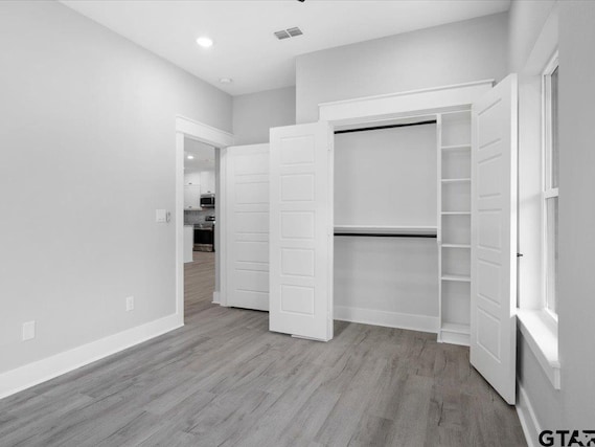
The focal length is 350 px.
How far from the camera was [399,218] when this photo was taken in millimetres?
3947

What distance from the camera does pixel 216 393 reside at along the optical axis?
245 cm

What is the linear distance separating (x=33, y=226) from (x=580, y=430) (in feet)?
10.9

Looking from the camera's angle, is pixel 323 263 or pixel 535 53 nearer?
pixel 535 53

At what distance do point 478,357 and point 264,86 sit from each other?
13.0 ft

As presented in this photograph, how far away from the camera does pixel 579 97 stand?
4.08 feet

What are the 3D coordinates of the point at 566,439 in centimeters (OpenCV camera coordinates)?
(104, 83, 136)

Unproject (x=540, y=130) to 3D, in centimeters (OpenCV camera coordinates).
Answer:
(158, -61, 230)

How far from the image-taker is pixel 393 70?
11.3 ft

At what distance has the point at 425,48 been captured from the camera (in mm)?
3323

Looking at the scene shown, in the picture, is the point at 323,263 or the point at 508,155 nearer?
the point at 508,155

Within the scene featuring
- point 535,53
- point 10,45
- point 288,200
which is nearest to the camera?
point 535,53

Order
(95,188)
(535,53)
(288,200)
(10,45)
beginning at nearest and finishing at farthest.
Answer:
1. (535,53)
2. (10,45)
3. (95,188)
4. (288,200)

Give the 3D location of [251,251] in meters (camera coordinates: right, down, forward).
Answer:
(-0.62, 0.39, 4.75)

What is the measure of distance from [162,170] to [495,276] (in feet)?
10.8

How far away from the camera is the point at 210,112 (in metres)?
4.58

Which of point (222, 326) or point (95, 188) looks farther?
point (222, 326)

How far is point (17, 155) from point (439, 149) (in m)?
3.48

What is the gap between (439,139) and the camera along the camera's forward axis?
3.34 metres

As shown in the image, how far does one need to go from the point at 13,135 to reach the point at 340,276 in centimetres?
334

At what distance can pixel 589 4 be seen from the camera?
113 cm

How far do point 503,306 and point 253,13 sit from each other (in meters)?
3.03

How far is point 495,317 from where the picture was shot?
2499mm
